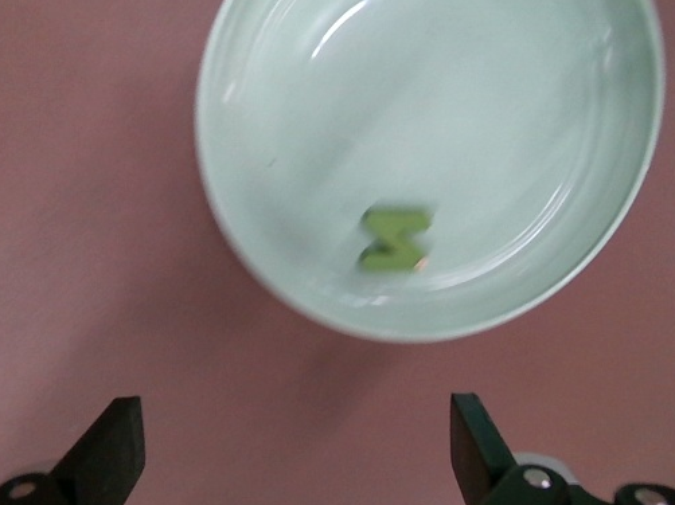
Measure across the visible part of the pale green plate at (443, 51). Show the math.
True size ~ 19.6 cm
Opposite edges: (198, 115), (660, 115)
Size in the image = 660 - 198 = 462 px
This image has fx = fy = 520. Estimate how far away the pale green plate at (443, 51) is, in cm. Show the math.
Distance = focal length * true size / size in the image = 520 * 19.6 / 462 = 22.1 cm
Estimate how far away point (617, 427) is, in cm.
30.6
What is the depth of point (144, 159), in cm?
23.2
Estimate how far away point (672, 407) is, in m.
0.31
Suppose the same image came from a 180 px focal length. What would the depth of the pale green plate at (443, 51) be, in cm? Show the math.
Distance = focal length * true size / size in the image = 180 * 19.6 / 462 = 7.6 cm
